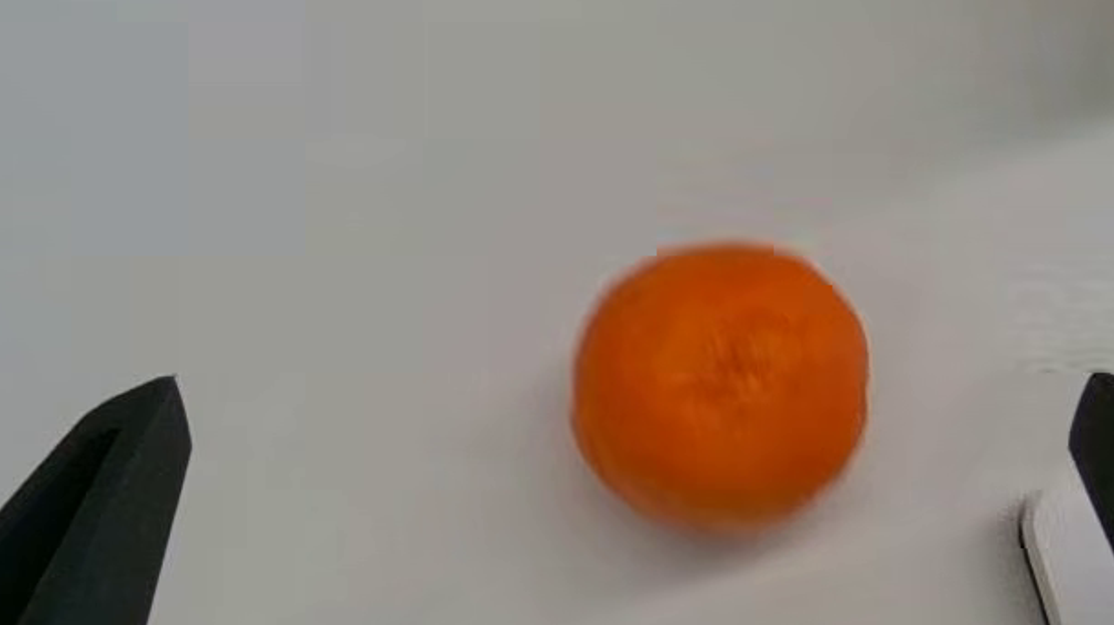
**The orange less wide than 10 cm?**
Yes.

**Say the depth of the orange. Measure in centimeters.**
Approx. 26.1 cm.

